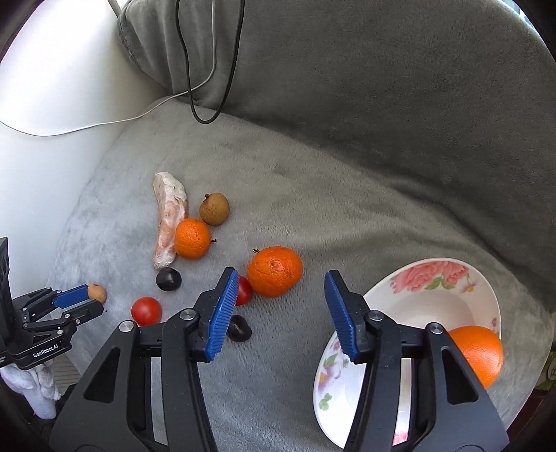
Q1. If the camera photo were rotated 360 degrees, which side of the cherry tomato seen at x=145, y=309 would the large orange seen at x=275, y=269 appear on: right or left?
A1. right

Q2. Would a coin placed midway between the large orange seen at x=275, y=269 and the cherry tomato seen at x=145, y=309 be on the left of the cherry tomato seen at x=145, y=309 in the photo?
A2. no

